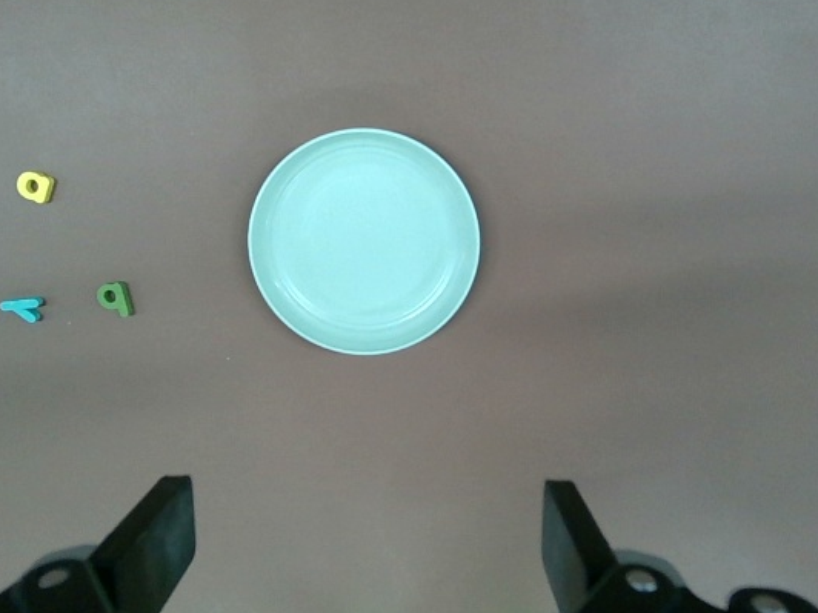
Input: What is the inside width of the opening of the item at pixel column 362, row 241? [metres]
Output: 0.188 meters.
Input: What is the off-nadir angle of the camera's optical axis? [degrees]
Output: 17°.
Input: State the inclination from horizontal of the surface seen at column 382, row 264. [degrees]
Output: 1°.
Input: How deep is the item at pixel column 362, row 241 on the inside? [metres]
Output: 0.019 meters.
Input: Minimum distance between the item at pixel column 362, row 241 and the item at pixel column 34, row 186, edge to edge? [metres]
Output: 0.172 meters.
